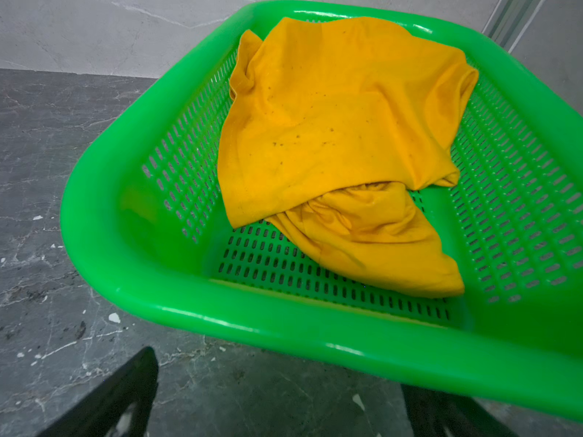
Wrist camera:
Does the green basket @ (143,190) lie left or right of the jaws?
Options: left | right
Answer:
left
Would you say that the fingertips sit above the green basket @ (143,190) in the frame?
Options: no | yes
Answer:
no
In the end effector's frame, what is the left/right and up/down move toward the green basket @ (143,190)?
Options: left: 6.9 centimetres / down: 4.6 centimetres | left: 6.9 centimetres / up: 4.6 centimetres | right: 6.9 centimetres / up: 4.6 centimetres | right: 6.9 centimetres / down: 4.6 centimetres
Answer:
left: 6.9 centimetres / up: 4.6 centimetres
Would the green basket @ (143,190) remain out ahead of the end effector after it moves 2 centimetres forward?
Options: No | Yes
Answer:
Yes
